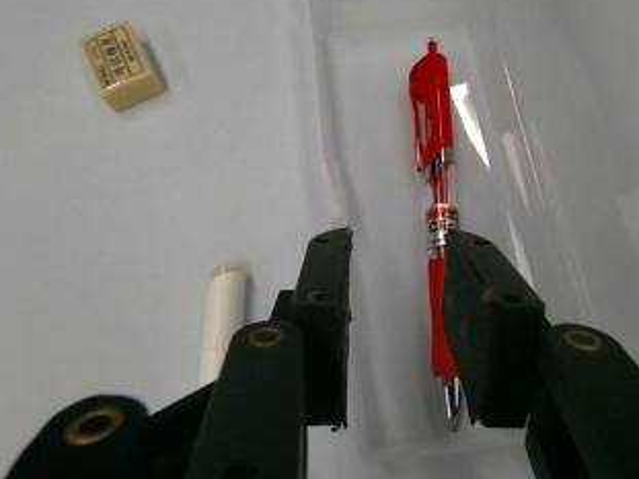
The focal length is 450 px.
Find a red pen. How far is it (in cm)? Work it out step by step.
Pixel: (430, 75)
Endpoints: (427, 50), (450, 428)
Size in pixels = √((450 - 427)² + (428 - 50)²) = 379 px
Actual size ≈ 14.2 cm
Depth = focal length × actual size / size in pixels = 450 × 14.2 / 379 = 16.9 cm
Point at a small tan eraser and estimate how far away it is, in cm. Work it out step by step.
Pixel: (124, 75)
Endpoints: (102, 29), (137, 101)
Size in pixels = √((137 - 102)² + (101 - 29)²) = 80 px
Actual size ≈ 3.5 cm
Depth = focal length × actual size / size in pixels = 450 × 3.5 / 80 = 19.7 cm
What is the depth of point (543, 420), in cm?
6.8
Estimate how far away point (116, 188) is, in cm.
17.8
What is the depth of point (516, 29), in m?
0.198
